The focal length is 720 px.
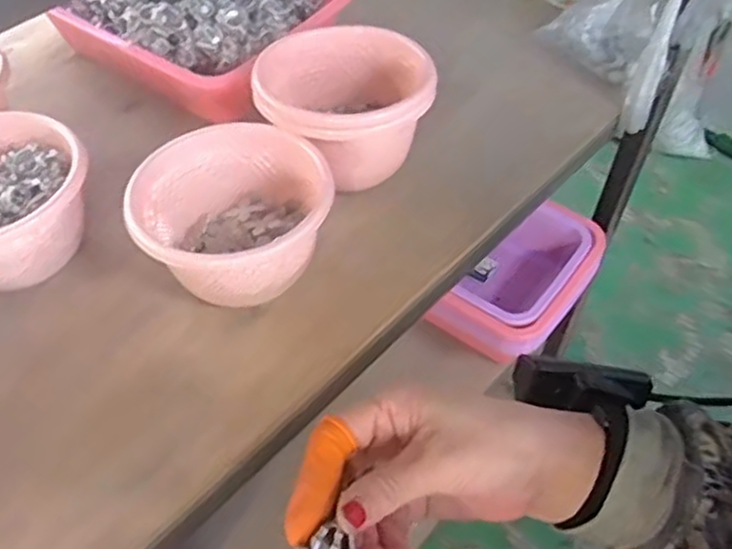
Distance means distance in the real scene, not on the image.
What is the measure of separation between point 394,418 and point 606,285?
166.8 cm

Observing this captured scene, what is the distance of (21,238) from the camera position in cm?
53.2

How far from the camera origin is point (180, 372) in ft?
1.763

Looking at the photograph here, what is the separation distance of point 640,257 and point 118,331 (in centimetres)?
170.1

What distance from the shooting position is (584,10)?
780 mm

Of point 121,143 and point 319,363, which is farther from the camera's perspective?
point 121,143

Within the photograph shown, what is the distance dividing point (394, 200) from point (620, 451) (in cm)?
39.8

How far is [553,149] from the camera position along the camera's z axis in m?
0.740

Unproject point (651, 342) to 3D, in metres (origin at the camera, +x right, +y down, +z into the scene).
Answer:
(0.693, 0.165, 1.754)

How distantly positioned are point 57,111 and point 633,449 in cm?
63.4

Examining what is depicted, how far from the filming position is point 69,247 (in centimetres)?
56.7

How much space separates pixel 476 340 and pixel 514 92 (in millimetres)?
301

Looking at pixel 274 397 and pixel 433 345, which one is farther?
pixel 433 345

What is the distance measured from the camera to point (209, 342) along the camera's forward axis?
0.555 meters

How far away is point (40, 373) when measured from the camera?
0.547 metres

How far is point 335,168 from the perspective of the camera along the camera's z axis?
1.988ft

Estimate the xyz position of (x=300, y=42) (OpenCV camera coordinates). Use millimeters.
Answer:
(-61, -217, 675)

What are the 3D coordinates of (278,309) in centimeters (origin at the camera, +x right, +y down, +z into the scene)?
(-6.9, 2.7, 57.0)

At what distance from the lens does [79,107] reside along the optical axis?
0.743 meters

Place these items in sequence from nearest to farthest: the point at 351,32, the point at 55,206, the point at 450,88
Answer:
the point at 55,206 → the point at 351,32 → the point at 450,88

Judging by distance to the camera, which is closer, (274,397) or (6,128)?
(274,397)

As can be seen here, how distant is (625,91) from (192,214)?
451mm

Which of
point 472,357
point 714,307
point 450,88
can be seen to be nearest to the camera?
point 450,88
